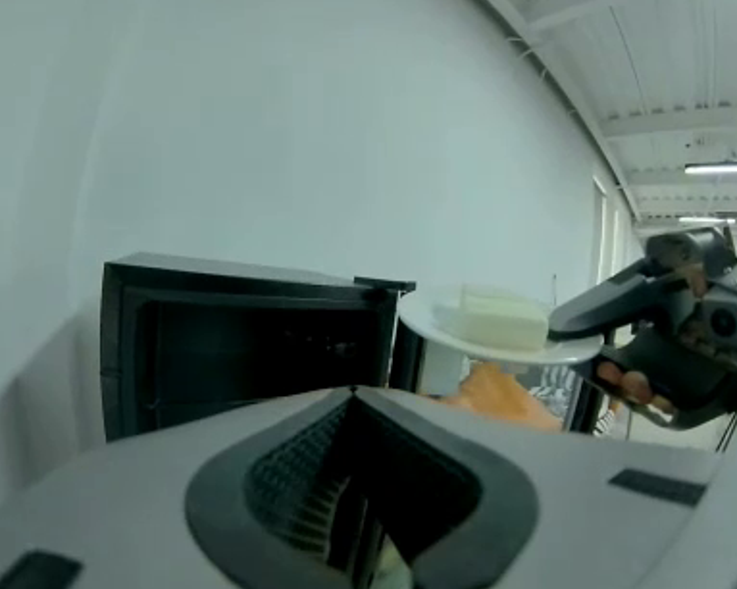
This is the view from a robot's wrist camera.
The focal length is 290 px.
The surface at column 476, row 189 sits 4.5 feet from the camera.
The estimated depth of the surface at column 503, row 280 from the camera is 5.3 feet.
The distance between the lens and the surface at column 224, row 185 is 2.4 feet.
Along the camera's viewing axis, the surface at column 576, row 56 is 5.1 feet out.
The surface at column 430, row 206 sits 3.9 feet from the camera.
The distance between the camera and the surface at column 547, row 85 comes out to 5.8 feet.
